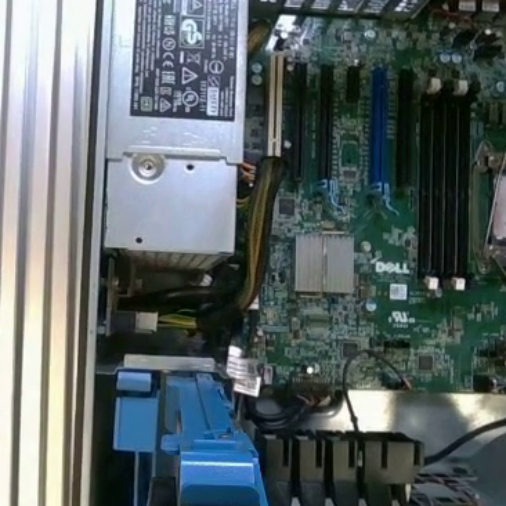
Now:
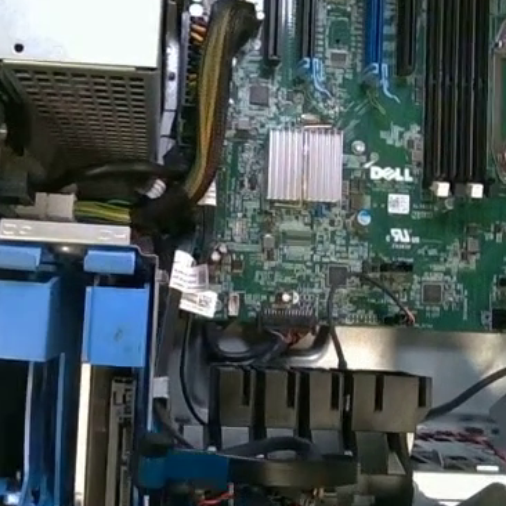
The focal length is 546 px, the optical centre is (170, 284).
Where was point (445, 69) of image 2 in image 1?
[435, 183]
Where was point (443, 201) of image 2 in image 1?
[433, 291]
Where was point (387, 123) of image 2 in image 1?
[389, 226]
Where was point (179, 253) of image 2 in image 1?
[232, 348]
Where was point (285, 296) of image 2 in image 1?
[309, 369]
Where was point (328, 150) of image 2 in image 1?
[342, 251]
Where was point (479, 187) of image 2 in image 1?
[461, 281]
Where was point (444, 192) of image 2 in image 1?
[434, 286]
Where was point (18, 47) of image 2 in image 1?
[138, 240]
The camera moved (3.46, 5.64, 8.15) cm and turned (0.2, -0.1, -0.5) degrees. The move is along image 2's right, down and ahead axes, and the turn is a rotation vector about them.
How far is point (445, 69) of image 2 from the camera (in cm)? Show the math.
Same point in image 1: (435, 183)
Lens distortion: small
Corrected for the turn = (435, 183) rotated by (-0.2, 0.1, 0.5) degrees = (437, 187)
Shift in y = 187 - 69 = 118 px
Pixels from centre = 187 - 284 = -97 px
Depth = (focal length * move down - pixels from centre * move ahead) / shift = (546 * 5.64 - (-97) * 8.15) / 118 = (3079.44 - (-790.55)) / 118 = 3869.99 / 118 = 32.8 cm
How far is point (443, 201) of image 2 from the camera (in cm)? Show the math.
Same point in image 1: (433, 291)
Lens distortion: small
Corrected for the turn = (433, 291) rotated by (-0.2, 0.1, 0.5) degrees = (434, 295)
Shift in y = 295 - 201 = 94 px
Pixels from centre = 295 - 284 = 11 px
Depth = (focal length * move down - pixels from centre * move ahead) / shift = (546 * 5.64 - 11 * 8.15) / 94 = (3079.44 - 89.65) / 94 = 2989.79 / 94 = 31.8 cm
